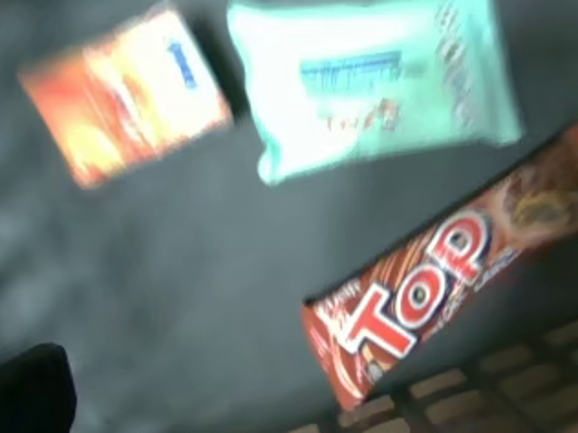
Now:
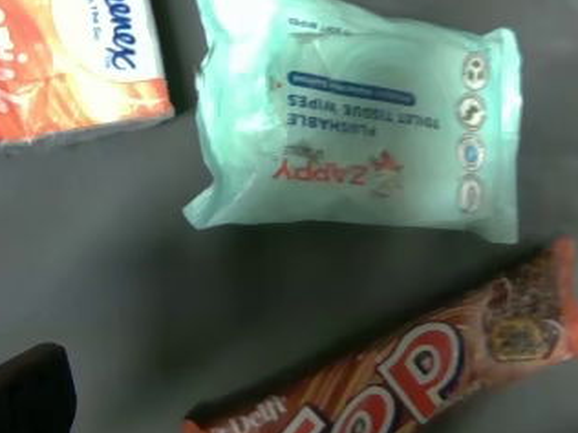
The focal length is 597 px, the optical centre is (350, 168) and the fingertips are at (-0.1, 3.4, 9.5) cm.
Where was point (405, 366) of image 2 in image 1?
[444, 246]
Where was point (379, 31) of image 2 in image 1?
[361, 16]
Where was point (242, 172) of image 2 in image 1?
[286, 139]
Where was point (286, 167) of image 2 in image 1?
[314, 128]
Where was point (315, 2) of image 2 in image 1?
[308, 13]
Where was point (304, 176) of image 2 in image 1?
[328, 131]
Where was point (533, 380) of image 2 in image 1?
[573, 241]
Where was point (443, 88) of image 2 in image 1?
[423, 40]
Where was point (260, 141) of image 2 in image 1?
[292, 116]
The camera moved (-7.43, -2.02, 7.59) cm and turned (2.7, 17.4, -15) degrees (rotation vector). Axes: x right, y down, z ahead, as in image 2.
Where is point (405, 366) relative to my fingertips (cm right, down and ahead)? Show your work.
In image 1: (444, 246)
Lens distortion: small
With the camera's turn undone = (444, 246) rotated by (-2.7, -17.4, 15) degrees = (236, 273)
Shift in x = 236 - 405 = -169 px
Pixels from centre = 236 - 350 = -114 px
Depth = (focal length · move right - pixels from centre · move ahead) / shift = (597 · (-7.43) - (-114) · 7.59) / (-169) = (-4435.71 - (-865.26)) / (-169) = -3570.45 / (-169) = 21.1 cm
Right of the camera = (x - centre x) · depth / focal length = (405 - 350) · 21.1 / 597 = 1.9 cm
Down from the camera = (y - centre y) · depth / focal length = (366 - 168) · 21.1 / 597 = 7.0 cm
From the fingertips = (right, down, depth) - fingertips = (1.9, 7.0, 21.1) - (-0.1, 3.4, 9.5) = (2.0, 3.6, 11.6) cm
If I closed now, would that point be between the fingertips? no
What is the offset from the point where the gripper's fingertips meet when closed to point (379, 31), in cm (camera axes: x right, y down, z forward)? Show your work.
In image 1: (361, 16)
Lens distortion: small
With the camera's turn undone = (361, 16) rotated by (-2.7, -17.4, 15) degrees = (215, 25)
Shift in x = 215 - 379 = -164 px
Pixels from centre = 215 - 350 = -135 px
Depth = (focal length · move right - pixels from centre · move ahead) / shift = (597 · (-7.43) - (-135) · 7.59) / (-164) = (-4435.71 - (-1024.65)) / (-164) = -3411.06 / (-164) = 20.8 cm
Right of the camera = (x - centre x) · depth / focal length = (379 - 350) · 20.8 / 597 = 1.0 cm
Down from the camera = (y - centre y) · depth / focal length = (31 - 168) · 20.8 / 597 = -4.8 cm
From the fingertips = (right, down, depth) - fingertips = (1.0, -4.8, 20.8) - (-0.1, 3.4, 9.5) = (1.1, -8.2, 11.3) cm
If I closed now, would that point be between the fingertips? no
